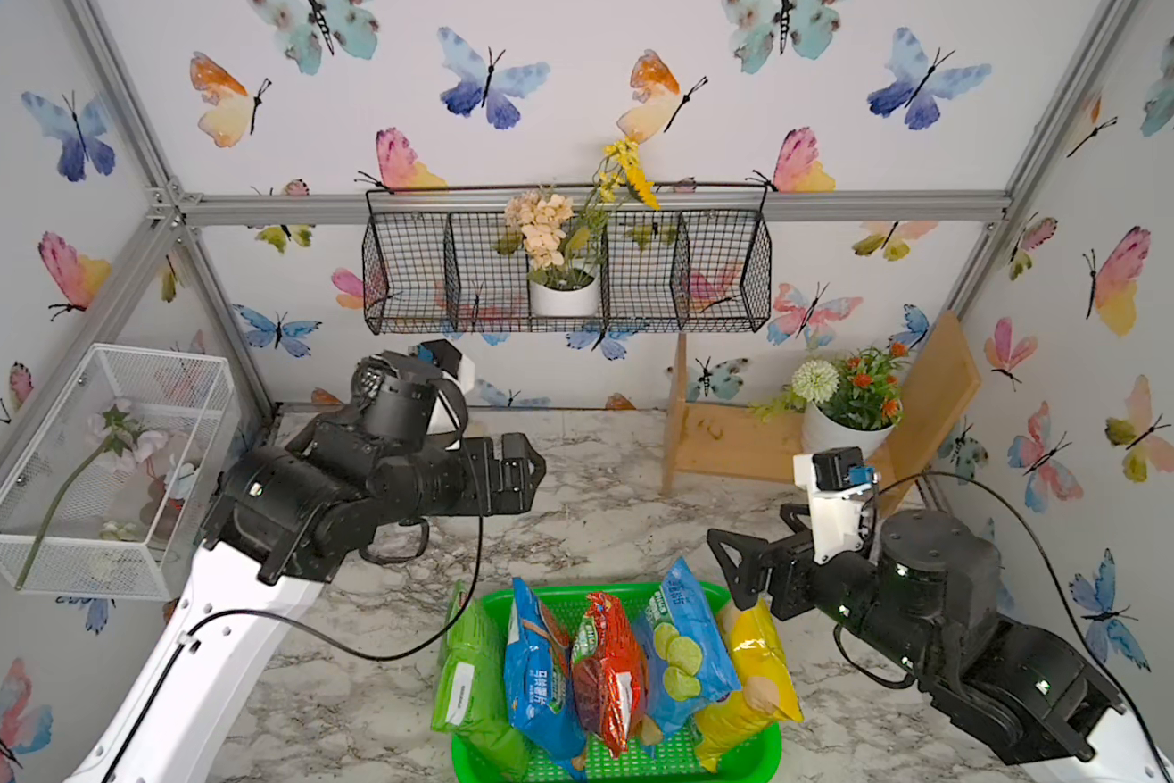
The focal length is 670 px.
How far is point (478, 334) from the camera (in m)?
1.131
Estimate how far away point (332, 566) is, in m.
0.441
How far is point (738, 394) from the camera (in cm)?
122.4
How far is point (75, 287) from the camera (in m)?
0.809
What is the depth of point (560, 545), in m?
1.049
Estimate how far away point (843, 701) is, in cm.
89.4
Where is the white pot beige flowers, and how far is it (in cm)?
(564, 273), 91.4 cm
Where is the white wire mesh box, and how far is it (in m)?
(116, 498), 0.727 m
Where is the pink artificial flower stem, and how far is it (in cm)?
(113, 436), 75.6 cm
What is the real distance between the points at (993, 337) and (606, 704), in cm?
83.3
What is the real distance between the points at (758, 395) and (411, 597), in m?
0.682
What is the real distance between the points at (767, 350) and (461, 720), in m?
0.800
